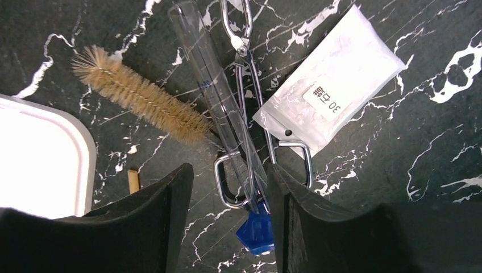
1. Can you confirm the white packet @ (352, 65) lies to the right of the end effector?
Yes.
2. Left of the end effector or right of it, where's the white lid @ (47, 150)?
Left.
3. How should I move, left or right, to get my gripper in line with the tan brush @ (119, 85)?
Left.
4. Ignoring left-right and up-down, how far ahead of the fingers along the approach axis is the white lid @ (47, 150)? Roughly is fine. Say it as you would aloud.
Four centimetres.
